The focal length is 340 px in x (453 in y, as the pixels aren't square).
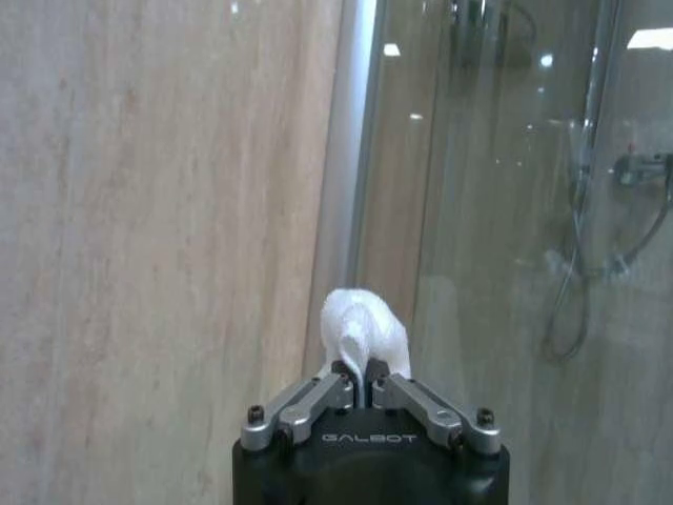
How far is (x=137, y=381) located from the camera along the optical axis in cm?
20.3

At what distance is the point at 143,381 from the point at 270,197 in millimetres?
144

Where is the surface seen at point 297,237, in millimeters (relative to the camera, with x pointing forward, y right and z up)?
(341, -41, 15)

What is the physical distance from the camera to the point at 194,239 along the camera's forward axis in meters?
0.229

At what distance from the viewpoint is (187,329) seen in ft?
0.760

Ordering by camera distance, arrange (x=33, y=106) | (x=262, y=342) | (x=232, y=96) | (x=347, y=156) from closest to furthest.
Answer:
(x=33, y=106), (x=232, y=96), (x=262, y=342), (x=347, y=156)

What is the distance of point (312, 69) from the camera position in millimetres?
334

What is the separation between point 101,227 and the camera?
0.176 m

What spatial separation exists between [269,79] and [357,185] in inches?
5.83

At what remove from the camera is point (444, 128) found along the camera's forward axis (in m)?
0.425

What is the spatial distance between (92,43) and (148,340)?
0.399 feet

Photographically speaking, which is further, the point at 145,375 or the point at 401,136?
the point at 401,136

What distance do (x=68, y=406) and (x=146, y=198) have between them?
88 mm

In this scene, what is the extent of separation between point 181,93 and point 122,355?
12.0 cm

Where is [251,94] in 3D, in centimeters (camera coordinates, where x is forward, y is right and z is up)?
(26.4, -6.7, 9.4)

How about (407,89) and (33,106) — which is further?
(407,89)

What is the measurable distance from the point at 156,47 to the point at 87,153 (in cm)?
5.9

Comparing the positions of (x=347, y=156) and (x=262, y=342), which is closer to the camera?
(x=262, y=342)

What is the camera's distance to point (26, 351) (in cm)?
15.4

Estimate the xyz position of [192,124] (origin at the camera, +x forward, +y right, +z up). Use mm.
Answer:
(219, -93, 63)

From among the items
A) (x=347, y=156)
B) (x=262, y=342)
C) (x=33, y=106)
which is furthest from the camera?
(x=347, y=156)

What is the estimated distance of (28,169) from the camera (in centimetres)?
14.8

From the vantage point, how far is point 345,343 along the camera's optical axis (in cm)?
19.9
